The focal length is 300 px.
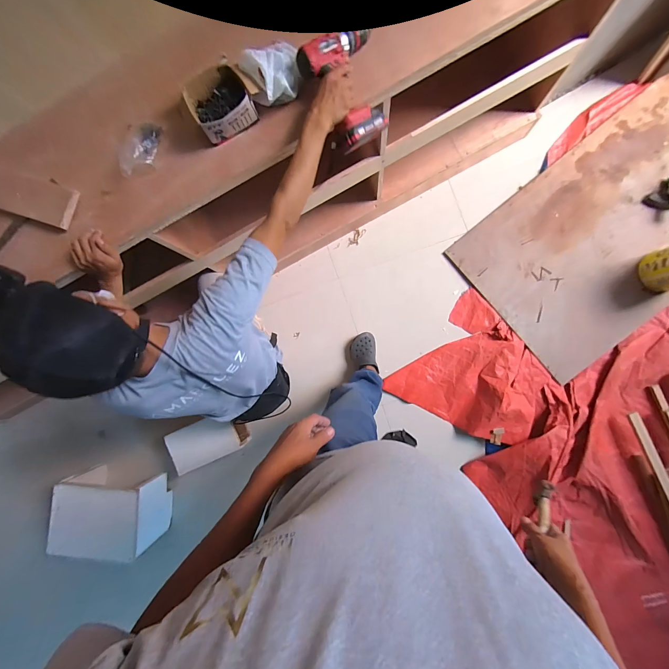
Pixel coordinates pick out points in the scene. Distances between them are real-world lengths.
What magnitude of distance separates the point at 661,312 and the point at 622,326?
0.451ft

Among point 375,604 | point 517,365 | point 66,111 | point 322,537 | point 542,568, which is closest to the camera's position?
point 375,604

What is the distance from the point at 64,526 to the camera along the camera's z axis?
1.204 meters

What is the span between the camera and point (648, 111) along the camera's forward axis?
1195 mm

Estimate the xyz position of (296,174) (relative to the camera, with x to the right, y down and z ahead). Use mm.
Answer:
(-81, -348, 662)

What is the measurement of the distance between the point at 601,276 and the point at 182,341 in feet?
4.958

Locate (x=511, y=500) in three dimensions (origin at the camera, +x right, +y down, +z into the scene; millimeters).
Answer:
(695, 652, 1188)

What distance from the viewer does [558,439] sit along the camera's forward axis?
1124 millimetres

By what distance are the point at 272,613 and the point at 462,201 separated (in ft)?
4.761

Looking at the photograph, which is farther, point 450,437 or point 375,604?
point 450,437

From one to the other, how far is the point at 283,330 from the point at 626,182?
59.51 inches

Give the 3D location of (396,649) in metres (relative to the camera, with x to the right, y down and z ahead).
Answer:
(0.033, 0.165, 0.159)

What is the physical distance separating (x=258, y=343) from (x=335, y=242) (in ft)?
2.249

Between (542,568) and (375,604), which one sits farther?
(542,568)

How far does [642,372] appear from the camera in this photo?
1.188 meters

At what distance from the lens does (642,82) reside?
120.2cm

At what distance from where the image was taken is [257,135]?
743 millimetres

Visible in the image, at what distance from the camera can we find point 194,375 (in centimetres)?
66.1

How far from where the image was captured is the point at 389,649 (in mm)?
158

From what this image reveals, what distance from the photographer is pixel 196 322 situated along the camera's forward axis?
630 millimetres

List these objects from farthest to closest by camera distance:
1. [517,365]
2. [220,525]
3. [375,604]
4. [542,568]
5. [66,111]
1. [517,365]
2. [66,111]
3. [542,568]
4. [220,525]
5. [375,604]

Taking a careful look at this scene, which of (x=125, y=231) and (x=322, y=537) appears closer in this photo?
(x=322, y=537)

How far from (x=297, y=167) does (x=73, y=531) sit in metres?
1.606
